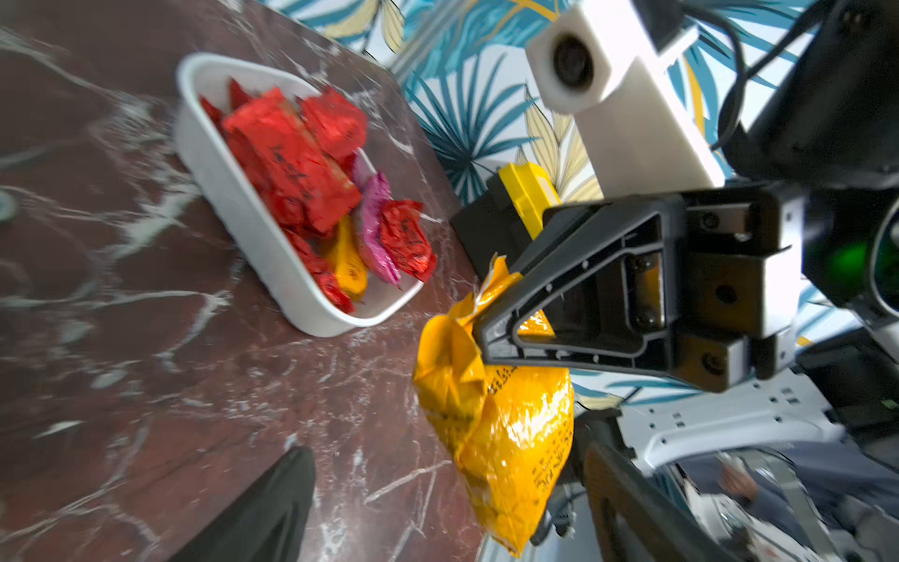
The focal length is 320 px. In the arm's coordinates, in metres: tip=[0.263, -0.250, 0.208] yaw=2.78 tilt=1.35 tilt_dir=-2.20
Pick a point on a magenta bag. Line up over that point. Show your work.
Magenta bag: pixel (376, 194)
Going straight down, the gripper lands at: (199, 526)
Error right in the image ≈ 0.008 m
Error up in the image ≈ 0.249 m
Image right, in the arm's axes = (cos(yaw), sin(yaw)) = (cos(2.78), sin(2.78)) = (-0.935, 0.354)
Image up, in the arm's axes = (-sin(yaw), cos(yaw)) = (-0.354, -0.935)
Move = error right × image right + error up × image up = 0.008 × (-0.935, 0.354) + 0.249 × (-0.354, -0.935) = (-0.096, -0.230) m
Target = tip + move = (0.263, -0.250) + (-0.096, -0.230) = (0.167, -0.480) m
Length of the move = √((-0.096)² + (-0.230)²) = 0.249 m
Lined up to begin with (within 0.02 m)? 0.249 ≥ 0.02, so no
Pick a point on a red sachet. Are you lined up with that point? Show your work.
Red sachet: pixel (404, 240)
Going straight down, the gripper lands at: (199, 526)
Error right in the image ≈ 0.058 m
Error up in the image ≈ 0.231 m
Image right, in the arm's axes = (cos(yaw), sin(yaw)) = (cos(2.78), sin(2.78)) = (-0.935, 0.354)
Image up, in the arm's axes = (-sin(yaw), cos(yaw)) = (-0.354, -0.935)
Move = error right × image right + error up × image up = 0.058 × (-0.935, 0.354) + 0.231 × (-0.354, -0.935) = (-0.136, -0.195) m
Target = tip + move = (0.263, -0.250) + (-0.136, -0.195) = (0.127, -0.445) m
Length of the move = √((-0.136)² + (-0.195)²) = 0.238 m
Lined up (within 0.02 m)? 0.238 ≥ 0.02, so no
